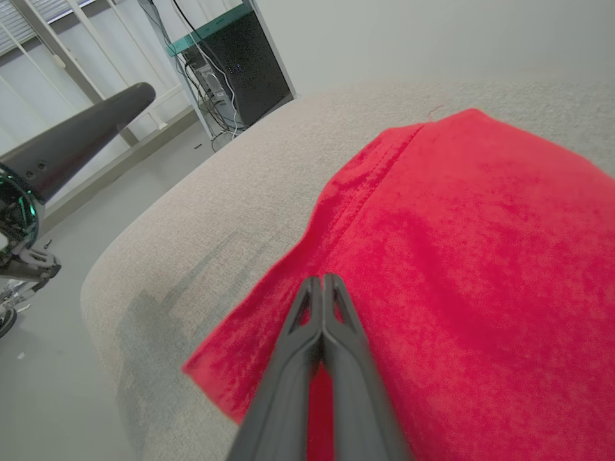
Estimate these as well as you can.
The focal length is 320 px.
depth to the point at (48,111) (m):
1.839
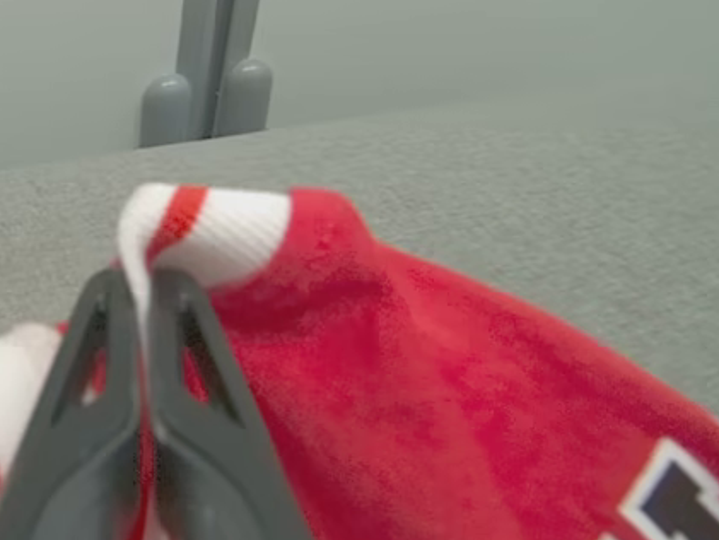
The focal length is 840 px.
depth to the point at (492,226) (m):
0.321
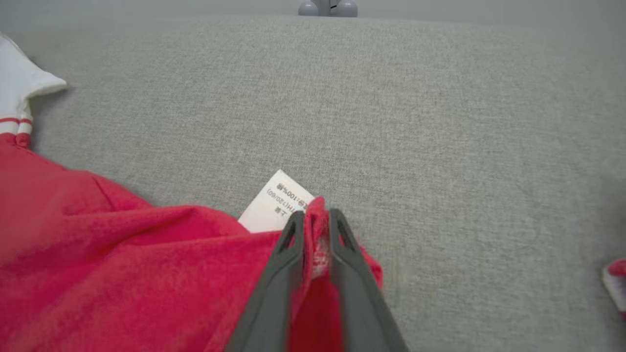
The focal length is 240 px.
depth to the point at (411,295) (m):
0.101
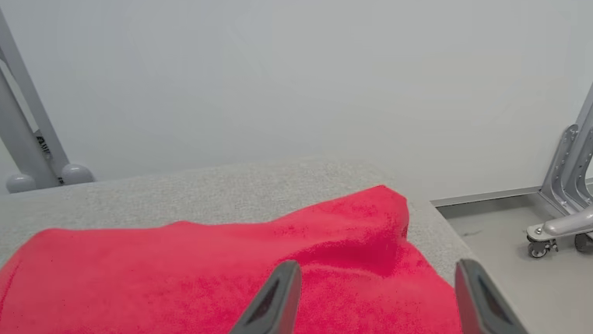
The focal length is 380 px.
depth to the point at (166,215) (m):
0.329
